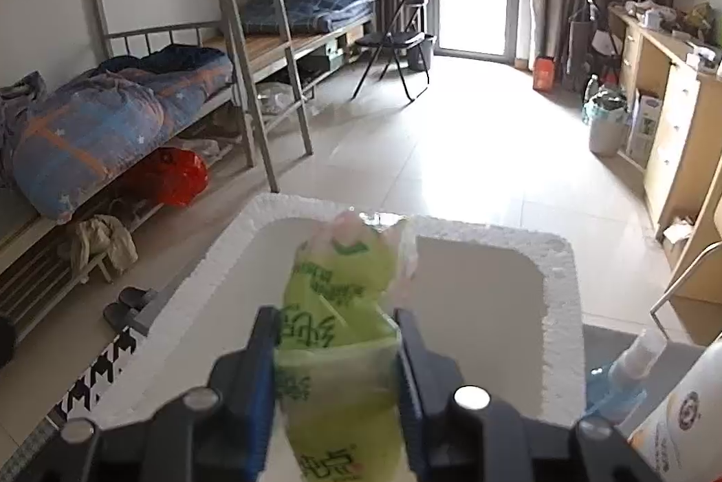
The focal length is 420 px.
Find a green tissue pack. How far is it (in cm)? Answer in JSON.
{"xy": [335, 348], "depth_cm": 9.8}
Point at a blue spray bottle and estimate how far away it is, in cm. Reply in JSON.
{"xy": [625, 372], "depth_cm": 17.9}
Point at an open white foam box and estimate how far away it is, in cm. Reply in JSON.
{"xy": [561, 293], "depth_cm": 16.0}
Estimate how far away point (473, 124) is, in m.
2.36
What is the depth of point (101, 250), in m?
1.42
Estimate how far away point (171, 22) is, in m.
2.55
